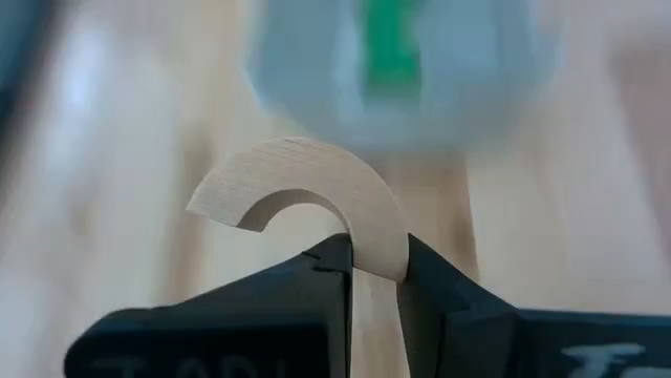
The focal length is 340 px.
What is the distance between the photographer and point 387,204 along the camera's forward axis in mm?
94

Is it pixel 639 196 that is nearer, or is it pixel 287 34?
pixel 639 196

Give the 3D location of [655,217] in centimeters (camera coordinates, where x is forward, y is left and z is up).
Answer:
(16.7, -15.8, -1.3)

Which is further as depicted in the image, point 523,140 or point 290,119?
point 290,119

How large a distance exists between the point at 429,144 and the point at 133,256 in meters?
0.216

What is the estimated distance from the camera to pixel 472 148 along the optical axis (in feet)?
0.658

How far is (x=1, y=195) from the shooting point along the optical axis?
0.951 ft

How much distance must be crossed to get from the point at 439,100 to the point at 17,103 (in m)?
0.387

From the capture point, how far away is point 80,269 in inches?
9.71

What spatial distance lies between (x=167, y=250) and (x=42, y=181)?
14.9 centimetres

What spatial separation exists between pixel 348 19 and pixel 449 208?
0.158 m

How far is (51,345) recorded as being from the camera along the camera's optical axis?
233mm

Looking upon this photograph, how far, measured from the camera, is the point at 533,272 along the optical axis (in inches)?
6.85

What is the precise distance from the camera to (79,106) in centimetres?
29.9

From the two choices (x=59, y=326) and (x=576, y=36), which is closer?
(x=576, y=36)

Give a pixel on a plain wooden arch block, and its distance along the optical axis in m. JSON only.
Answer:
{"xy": [304, 194], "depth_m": 0.097}

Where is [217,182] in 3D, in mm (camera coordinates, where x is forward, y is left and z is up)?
(96, 34, 3)

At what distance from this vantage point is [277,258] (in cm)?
21.1
